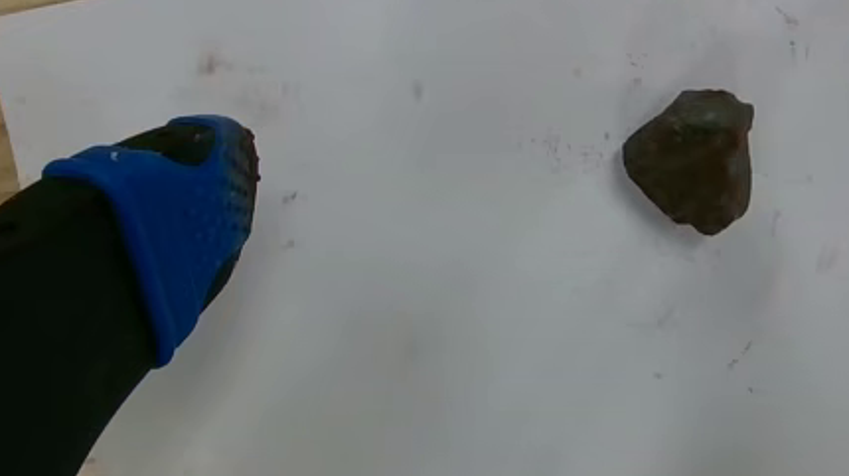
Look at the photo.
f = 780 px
(1) Can I get the width of the stone at (686,157)?
Solution: 1.0 inches
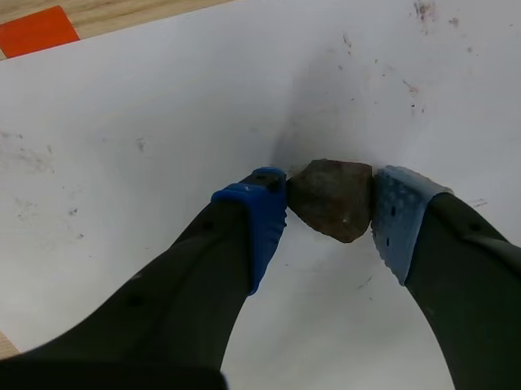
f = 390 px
(2) Can I get the width of the brown-grey rock?
Solution: 1.1 inches
